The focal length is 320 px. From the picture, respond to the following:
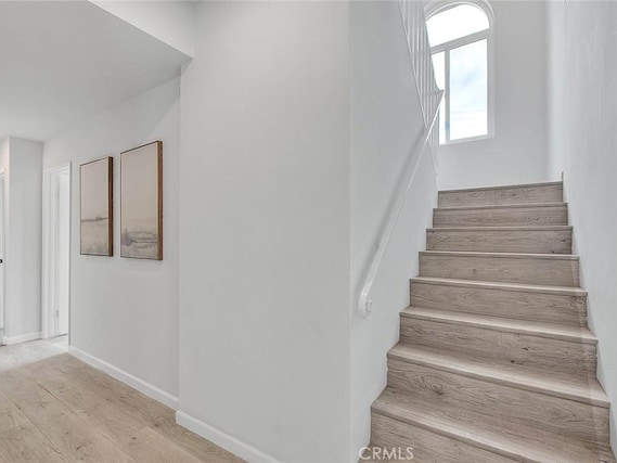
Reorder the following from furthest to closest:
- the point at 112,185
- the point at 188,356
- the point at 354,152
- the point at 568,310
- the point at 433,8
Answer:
the point at 433,8, the point at 112,185, the point at 188,356, the point at 568,310, the point at 354,152

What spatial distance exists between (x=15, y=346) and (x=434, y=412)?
437 cm

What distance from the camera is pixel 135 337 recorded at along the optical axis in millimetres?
2589

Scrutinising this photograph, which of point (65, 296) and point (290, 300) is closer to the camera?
point (290, 300)

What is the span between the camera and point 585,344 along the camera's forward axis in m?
1.51

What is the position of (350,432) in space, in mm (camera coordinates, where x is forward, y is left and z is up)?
(1375, -184, -863)

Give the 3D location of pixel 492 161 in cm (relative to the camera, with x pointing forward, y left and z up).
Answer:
(411, -241, 92)

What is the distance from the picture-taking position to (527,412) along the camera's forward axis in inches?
56.2

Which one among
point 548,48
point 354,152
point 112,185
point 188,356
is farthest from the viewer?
point 548,48

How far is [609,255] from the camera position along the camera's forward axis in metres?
1.34

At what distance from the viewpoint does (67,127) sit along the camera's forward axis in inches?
134

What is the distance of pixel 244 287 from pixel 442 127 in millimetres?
3967

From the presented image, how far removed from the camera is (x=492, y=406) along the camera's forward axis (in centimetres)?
150

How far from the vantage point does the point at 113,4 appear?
1720mm

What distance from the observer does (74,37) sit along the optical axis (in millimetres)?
1900

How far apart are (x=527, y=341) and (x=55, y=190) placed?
4.74 m

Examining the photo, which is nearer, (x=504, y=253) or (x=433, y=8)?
(x=504, y=253)

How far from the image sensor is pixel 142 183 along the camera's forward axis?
98.8 inches

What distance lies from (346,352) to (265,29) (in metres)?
1.66

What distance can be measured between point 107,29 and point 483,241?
9.13 ft

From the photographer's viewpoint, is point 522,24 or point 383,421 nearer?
point 383,421

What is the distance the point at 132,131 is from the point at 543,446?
326cm

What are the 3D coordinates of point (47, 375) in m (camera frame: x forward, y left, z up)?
(2.87, 2.26, -1.25)
